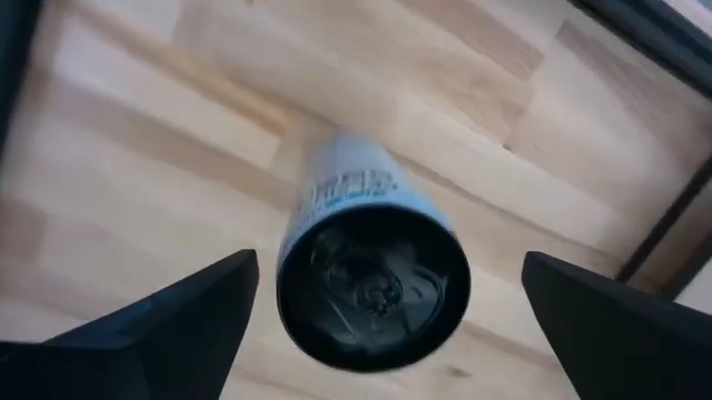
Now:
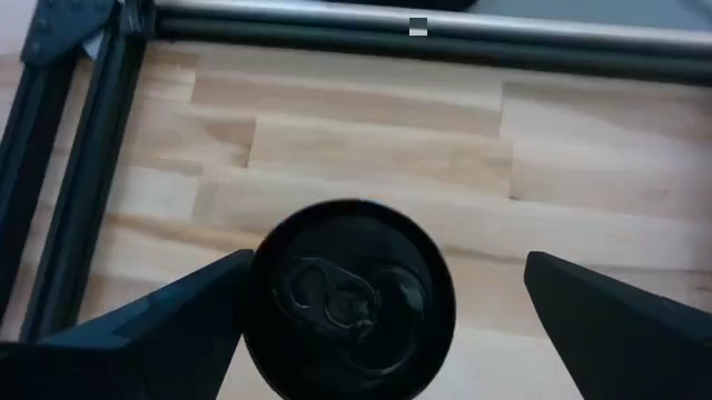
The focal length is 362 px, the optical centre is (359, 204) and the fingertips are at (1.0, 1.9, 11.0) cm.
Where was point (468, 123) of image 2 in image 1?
[507, 54]
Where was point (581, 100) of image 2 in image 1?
[614, 72]
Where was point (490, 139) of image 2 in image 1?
[517, 79]
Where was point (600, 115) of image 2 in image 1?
[620, 94]
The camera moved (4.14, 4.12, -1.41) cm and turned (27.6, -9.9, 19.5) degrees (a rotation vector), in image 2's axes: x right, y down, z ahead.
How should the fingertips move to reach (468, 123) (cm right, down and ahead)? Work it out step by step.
Same point in image 1: (507, 54)
Lens distortion: small
With the camera's turn undone = (507, 54) rotated by (-27.6, 9.9, -19.5) degrees = (535, 180)
Shift in x = 535 - 468 = 67 px
Pixels from centre = 535 - 359 = 176 px
Depth = (focal length × move right - pixels from centre × move ahead) / shift = (362 × 4.14 - 176 × (-1.41)) / 67 = (1498.68 - (-248.16)) / 67 = 1746.84 / 67 = 26.1 cm
Right of the camera = (x - centre x) × depth / focal length = (468 - 359) × 26.1 / 362 = 7.9 cm
Down from the camera = (y - centre y) × depth / focal length = (123 - 204) × 26.1 / 362 = -5.8 cm
Offset = (right, down, depth) - fingertips = (7.9, -5.8, 26.1) - (1.0, 1.9, 11.0) = (6.9, -7.7, 15.1) cm
Is that point where the fingertips would close? no
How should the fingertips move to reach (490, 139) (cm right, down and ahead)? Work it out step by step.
Same point in image 1: (517, 79)
Lens distortion: small
With the camera's turn undone = (517, 79) rotated by (-27.6, 9.9, -19.5) degrees = (558, 197)
Shift in x = 558 - 490 = 68 px
Pixels from centre = 558 - 359 = 199 px
Depth = (focal length × move right - pixels from centre × move ahead) / shift = (362 × 4.14 - 199 × (-1.41)) / 68 = (1498.68 - (-280.59)) / 68 = 1779.27 / 68 = 26.2 cm
Right of the camera = (x - centre x) × depth / focal length = (490 - 359) × 26.2 / 362 = 9.5 cm
Down from the camera = (y - centre y) × depth / focal length = (139 - 204) × 26.2 / 362 = -4.7 cm
Offset = (right, down, depth) - fingertips = (9.5, -4.7, 26.2) - (1.0, 1.9, 11.0) = (8.5, -6.6, 15.2) cm
Is that point where the fingertips would close? no
